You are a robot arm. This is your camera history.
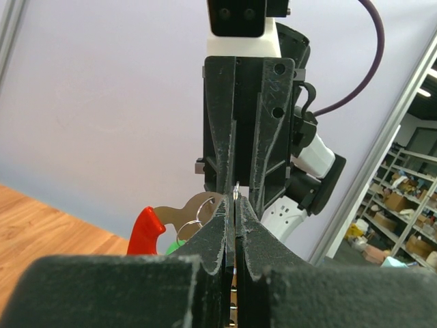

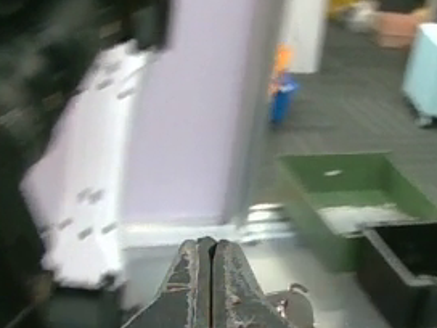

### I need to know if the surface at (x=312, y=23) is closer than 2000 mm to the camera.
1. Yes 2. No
2. No

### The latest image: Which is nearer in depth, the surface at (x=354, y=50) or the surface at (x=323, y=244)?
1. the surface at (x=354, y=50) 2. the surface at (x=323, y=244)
2. the surface at (x=323, y=244)

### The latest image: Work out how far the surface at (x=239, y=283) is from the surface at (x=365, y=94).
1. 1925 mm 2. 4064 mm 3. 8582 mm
2. 4064 mm

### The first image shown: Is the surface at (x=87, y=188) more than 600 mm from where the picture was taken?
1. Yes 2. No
1. Yes

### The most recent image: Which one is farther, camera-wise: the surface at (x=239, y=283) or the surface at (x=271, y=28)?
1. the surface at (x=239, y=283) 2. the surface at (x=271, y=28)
2. the surface at (x=271, y=28)

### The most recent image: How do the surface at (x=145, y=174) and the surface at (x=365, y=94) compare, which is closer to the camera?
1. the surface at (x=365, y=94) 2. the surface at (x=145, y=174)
2. the surface at (x=145, y=174)

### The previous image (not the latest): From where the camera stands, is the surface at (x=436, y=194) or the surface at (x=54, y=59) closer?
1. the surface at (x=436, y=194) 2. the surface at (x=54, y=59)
2. the surface at (x=54, y=59)

